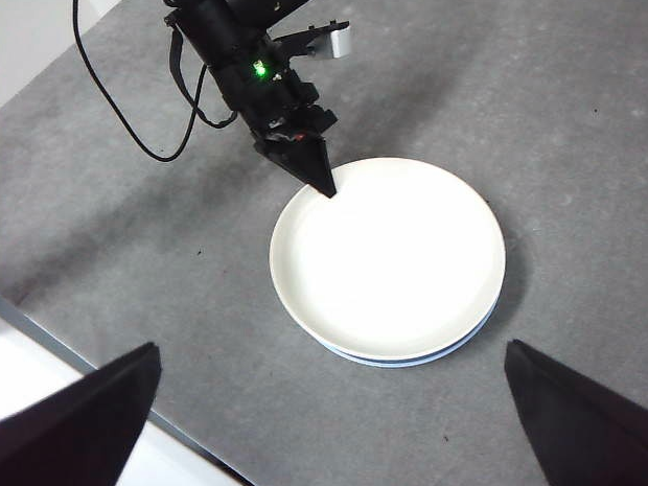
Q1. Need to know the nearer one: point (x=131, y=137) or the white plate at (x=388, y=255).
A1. white plate at (x=388, y=255)

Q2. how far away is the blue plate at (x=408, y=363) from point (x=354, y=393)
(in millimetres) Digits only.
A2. 55

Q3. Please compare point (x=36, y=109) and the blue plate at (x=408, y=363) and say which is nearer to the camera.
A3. blue plate at (x=408, y=363)

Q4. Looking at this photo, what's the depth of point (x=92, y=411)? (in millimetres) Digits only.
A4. 94

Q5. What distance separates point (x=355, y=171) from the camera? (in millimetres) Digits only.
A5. 483

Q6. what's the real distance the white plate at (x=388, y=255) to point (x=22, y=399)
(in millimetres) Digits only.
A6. 389

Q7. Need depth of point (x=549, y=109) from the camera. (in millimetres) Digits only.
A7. 521

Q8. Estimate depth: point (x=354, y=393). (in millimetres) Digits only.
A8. 408

